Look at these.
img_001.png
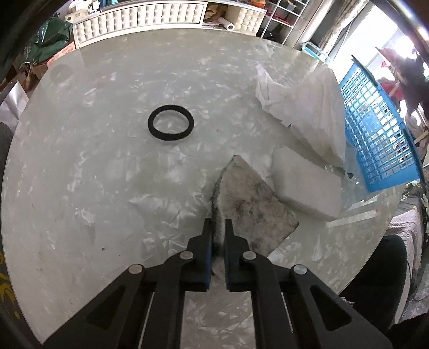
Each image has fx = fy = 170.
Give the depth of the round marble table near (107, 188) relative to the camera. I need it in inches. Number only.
4.9
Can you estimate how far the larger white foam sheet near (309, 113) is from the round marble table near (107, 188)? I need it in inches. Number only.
8.8
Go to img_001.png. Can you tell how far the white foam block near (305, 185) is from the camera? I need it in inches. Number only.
6.3
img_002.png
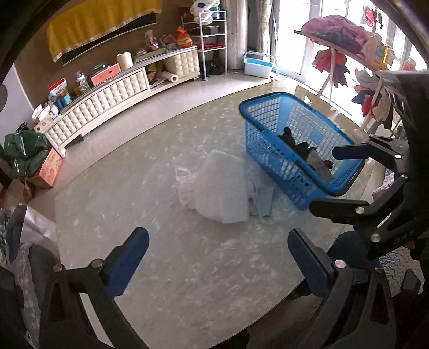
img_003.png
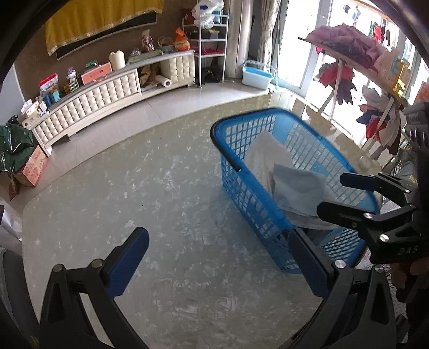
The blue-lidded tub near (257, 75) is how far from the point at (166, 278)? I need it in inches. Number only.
74.8
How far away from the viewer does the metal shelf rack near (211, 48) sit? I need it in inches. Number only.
54.9
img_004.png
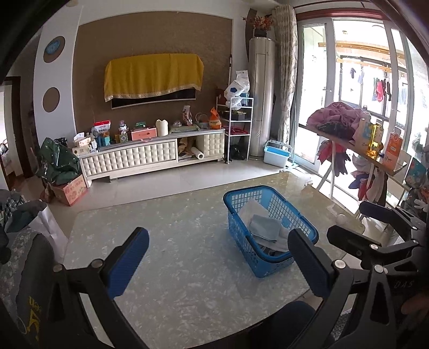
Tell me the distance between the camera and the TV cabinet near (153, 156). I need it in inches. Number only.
67.5
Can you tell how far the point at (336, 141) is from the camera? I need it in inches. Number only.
25.5
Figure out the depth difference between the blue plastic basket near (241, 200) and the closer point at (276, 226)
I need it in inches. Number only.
4.1
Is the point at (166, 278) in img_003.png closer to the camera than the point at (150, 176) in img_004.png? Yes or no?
yes
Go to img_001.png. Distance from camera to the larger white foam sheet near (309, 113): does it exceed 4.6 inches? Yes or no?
yes
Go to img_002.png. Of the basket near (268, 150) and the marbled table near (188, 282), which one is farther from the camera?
basket
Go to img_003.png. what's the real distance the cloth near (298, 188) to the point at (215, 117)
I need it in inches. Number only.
14.0
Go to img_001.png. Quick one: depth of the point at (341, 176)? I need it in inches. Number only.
7.7
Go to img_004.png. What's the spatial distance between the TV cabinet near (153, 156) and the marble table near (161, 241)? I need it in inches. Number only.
55.4
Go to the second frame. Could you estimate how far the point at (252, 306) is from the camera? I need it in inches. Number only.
9.4
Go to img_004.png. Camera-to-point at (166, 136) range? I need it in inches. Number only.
65.6
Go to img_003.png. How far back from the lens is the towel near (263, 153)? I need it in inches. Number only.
9.7
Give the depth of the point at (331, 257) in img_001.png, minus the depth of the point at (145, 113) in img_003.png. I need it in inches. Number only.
-43.8
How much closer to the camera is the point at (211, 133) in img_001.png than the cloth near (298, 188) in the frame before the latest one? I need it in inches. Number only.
2.3
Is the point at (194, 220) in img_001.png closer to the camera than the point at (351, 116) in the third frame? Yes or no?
yes
